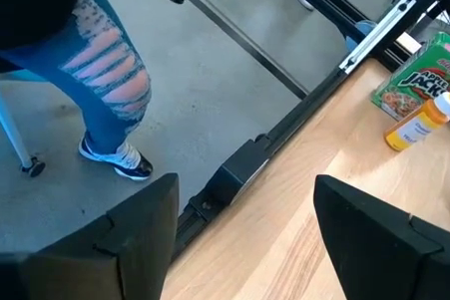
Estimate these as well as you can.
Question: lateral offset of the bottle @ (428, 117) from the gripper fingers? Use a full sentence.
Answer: I need to move sideways to line up with the bottle @ (428, 117), and the move is 25.0 cm to the right.

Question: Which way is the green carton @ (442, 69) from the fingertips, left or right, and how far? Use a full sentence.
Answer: Centering the tool tip on the green carton @ (442, 69) calls for a sideways translation of 28.0 cm to the right.

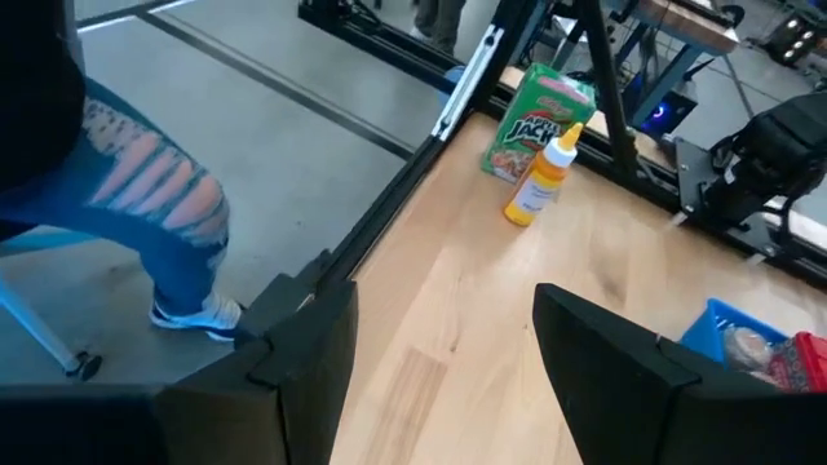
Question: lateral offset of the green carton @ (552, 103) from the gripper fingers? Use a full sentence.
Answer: I need to move sideways to line up with the green carton @ (552, 103), and the move is 12.8 cm to the right.

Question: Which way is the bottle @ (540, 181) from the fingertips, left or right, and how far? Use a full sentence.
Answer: Centering the tool tip on the bottle @ (540, 181) calls for a sideways translation of 11.3 cm to the right.

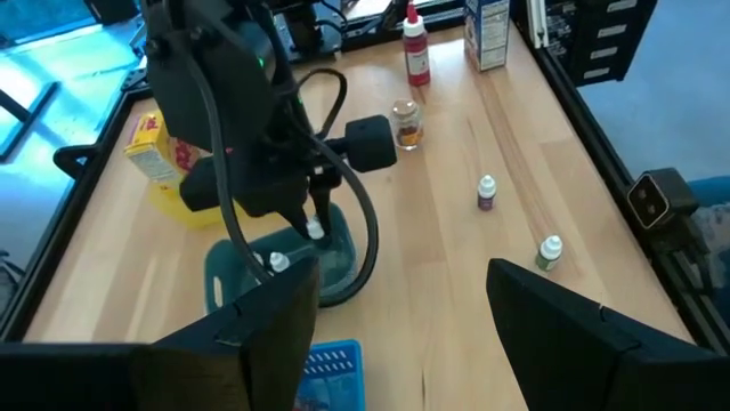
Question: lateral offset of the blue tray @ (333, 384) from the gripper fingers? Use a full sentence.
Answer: I need to move sideways to line up with the blue tray @ (333, 384), and the move is 4.4 cm to the left.

